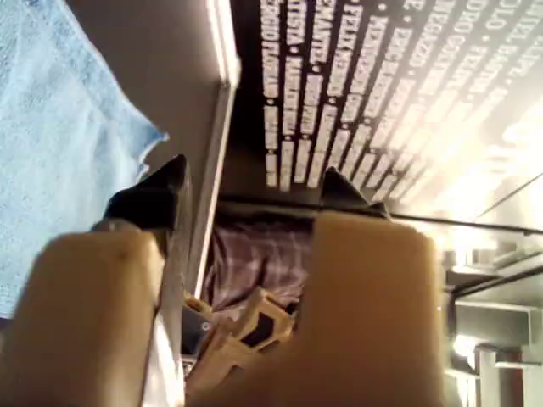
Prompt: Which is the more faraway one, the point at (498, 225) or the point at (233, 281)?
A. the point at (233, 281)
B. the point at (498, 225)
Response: B

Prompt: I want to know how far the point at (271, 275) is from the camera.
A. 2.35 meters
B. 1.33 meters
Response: B

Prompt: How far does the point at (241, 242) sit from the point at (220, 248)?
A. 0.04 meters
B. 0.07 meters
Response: B

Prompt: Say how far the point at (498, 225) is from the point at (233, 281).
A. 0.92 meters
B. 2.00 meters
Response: A

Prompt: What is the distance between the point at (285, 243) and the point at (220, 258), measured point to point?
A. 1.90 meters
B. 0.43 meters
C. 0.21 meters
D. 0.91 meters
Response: C

